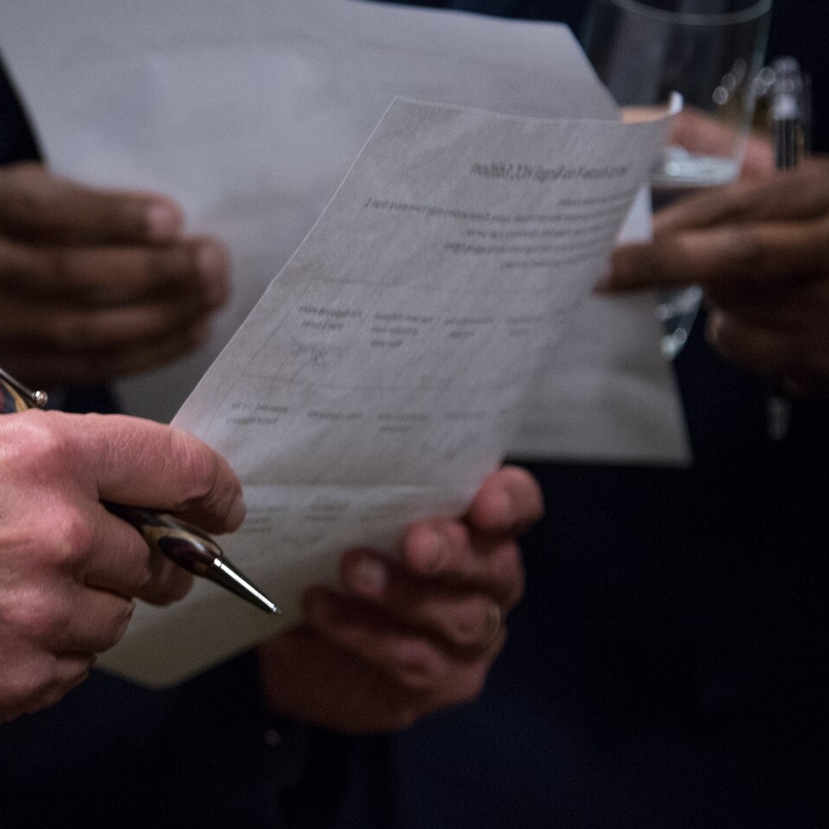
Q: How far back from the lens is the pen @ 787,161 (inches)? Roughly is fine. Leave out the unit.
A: 26
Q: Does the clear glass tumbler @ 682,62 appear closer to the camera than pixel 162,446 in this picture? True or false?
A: False
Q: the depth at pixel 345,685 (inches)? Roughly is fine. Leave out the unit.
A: 27
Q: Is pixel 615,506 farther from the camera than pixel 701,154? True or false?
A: True
